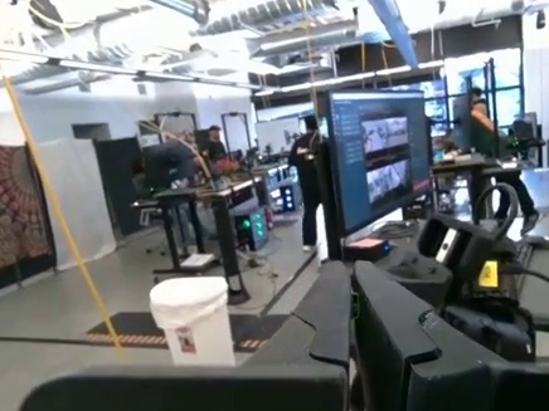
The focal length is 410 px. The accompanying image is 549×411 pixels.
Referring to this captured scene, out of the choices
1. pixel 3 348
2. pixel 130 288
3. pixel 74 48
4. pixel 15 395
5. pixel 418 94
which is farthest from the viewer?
pixel 74 48

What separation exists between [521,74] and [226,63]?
4.089 meters

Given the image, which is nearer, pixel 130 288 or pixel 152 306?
pixel 152 306

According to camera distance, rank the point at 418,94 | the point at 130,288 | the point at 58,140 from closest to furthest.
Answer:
the point at 418,94 → the point at 130,288 → the point at 58,140

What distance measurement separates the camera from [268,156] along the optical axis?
5871mm

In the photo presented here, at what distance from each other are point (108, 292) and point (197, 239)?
1.068 m

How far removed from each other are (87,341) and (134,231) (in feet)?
9.101

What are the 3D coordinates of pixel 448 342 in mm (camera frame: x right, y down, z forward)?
(28, 22, 62)

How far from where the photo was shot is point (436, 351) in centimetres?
5.9

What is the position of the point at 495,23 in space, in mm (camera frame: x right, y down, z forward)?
(2988, -2474, 5266)

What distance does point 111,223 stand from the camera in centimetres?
589.5

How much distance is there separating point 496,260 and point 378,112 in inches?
40.58

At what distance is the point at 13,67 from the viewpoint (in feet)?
16.864

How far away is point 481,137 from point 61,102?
5.172 m

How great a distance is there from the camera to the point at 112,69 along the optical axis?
5249mm

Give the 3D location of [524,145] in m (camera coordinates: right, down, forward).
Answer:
(3.081, -0.749, 4.741)

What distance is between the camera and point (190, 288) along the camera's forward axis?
98.21 inches

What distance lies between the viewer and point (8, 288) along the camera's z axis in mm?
4899

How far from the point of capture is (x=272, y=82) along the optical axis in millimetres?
5933

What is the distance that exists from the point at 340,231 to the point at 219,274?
3.089m

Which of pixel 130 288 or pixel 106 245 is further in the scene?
pixel 106 245

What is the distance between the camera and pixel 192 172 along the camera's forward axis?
4.529m
